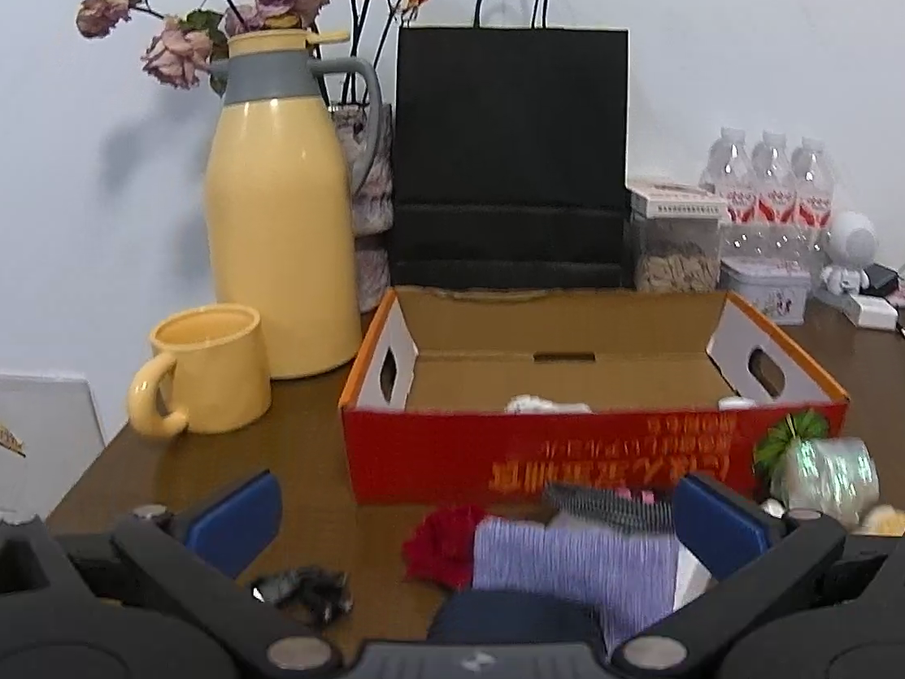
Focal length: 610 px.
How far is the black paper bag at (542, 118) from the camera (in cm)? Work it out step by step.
Actual span ~ 24.8 cm
Edges: (396, 118), (626, 119)
Span in the image = sqrt((626 - 396)**2 + (119 - 118)**2) = 230 px
Distance = focal length * actual span / span in the image = 610 * 24.8 / 230 = 65.8 cm
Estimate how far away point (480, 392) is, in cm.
51.8
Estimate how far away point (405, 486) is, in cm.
36.6
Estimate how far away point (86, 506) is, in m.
0.348
